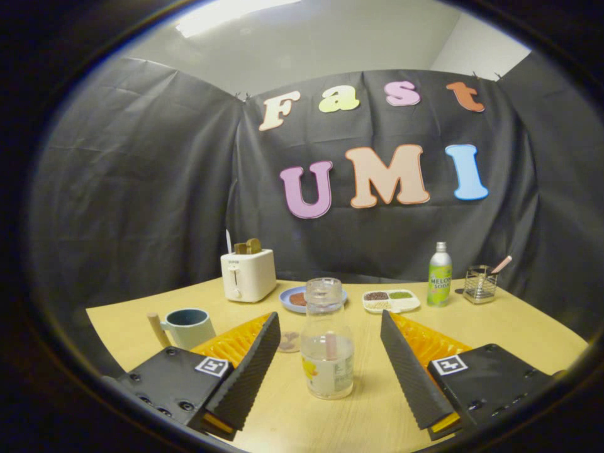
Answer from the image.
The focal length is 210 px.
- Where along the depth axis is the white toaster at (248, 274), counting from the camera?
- Approx. 609 mm
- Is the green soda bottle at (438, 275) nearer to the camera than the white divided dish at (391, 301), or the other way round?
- The green soda bottle
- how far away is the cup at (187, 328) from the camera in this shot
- Approx. 246 mm
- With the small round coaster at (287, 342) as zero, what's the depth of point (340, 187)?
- Approx. 575 mm
